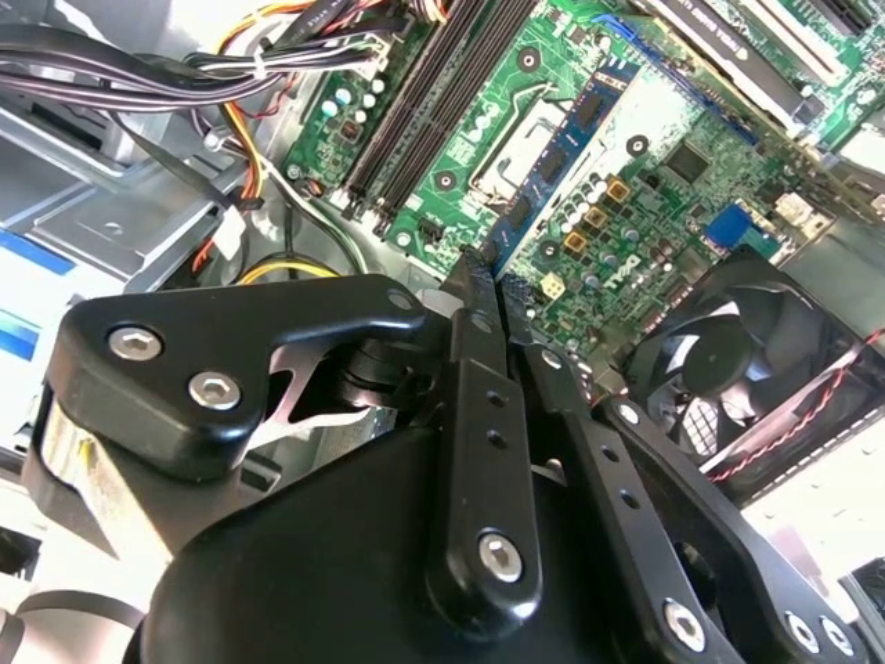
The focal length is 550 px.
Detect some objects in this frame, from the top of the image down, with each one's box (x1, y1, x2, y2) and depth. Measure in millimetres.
black RAM slot: [379, 0, 538, 217]; 271 mm
black RAM slot: [344, 0, 495, 198]; 264 mm
green motherboard: [288, 0, 885, 358]; 300 mm
black cable bundle: [0, 19, 401, 112]; 199 mm
yellow cable: [225, 104, 266, 198]; 278 mm
black cooling fan: [622, 248, 885, 484]; 246 mm
yellow cable: [239, 261, 339, 285]; 311 mm

